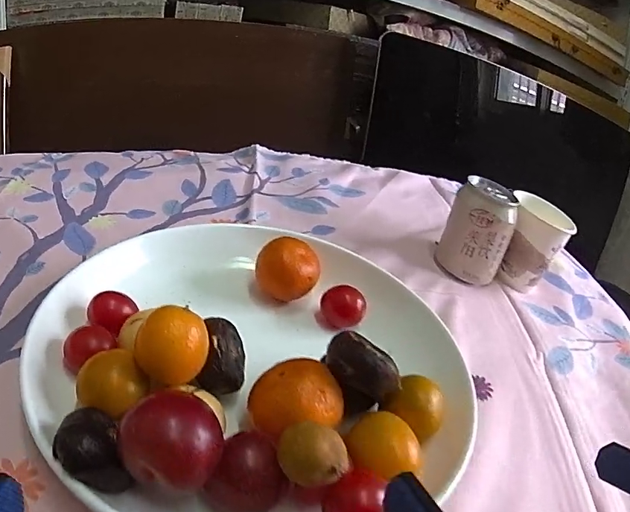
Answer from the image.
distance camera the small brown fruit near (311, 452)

around 16.1 cm

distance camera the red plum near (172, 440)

around 14.5 cm

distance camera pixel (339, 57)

around 105.8 cm

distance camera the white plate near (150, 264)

around 30.3 cm

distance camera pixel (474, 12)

around 107.5 cm

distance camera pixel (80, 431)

around 15.2 cm

